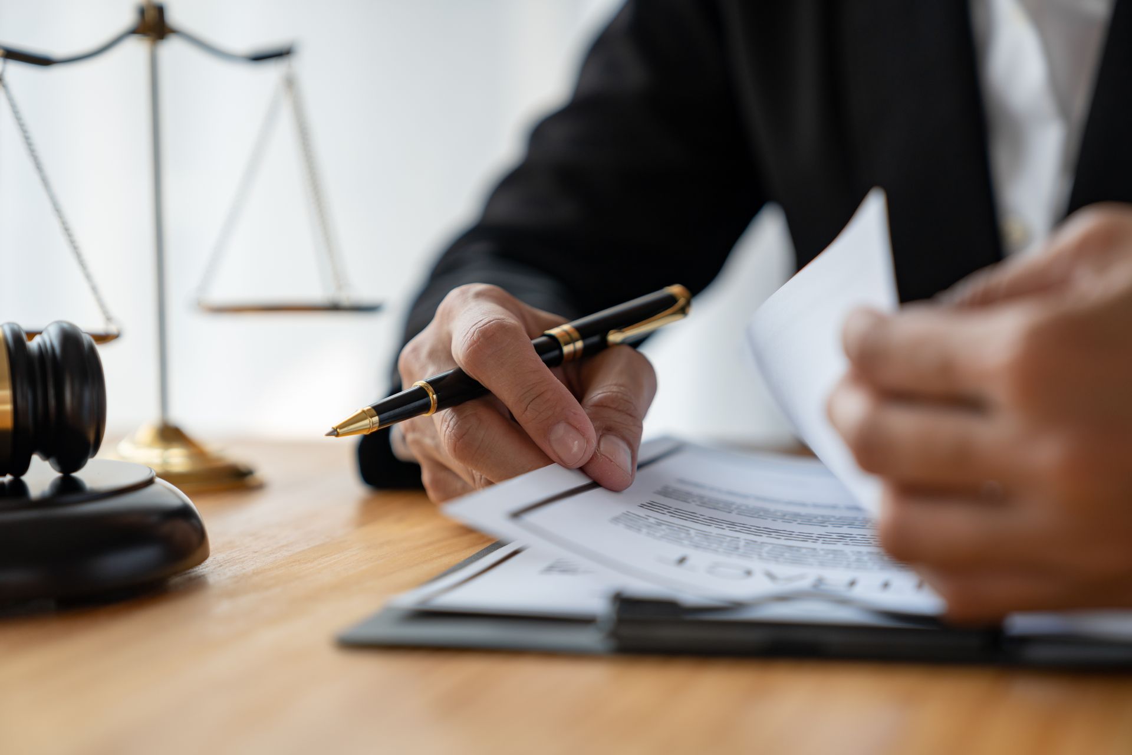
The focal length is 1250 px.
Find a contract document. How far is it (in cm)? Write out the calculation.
Position in the image: (707, 528)
Edge pixels: (445, 507), (937, 599)
Size in pixels = √((937 - 445)² + (599 - 507)²) = 501 px
Physical size ≈ 15.1 cm
Depth = focal length · physical size / size in pixels = 1250 · 15.1 / 501 = 37.7 cm
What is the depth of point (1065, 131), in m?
0.658
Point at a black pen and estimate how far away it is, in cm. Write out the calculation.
Position in the image: (547, 350)
Edge pixels: (329, 435), (690, 295)
Size in pixels = √((690 - 329)² + (435 - 295)²) = 387 px
Physical size ≈ 15.0 cm
Depth = focal length · physical size / size in pixels = 1250 · 15.0 / 387 = 48.4 cm
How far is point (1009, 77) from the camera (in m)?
0.676
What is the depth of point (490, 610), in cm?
34.0
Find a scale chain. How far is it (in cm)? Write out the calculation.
Position in the image: (311, 184)
Edge pixels: (288, 65), (335, 302)
Size in pixels = √((335 - 288)² + (302 - 65)²) = 242 px
Physical size ≈ 12.9 cm
Depth = focal length · physical size / size in pixels = 1250 · 12.9 / 242 = 66.6 cm
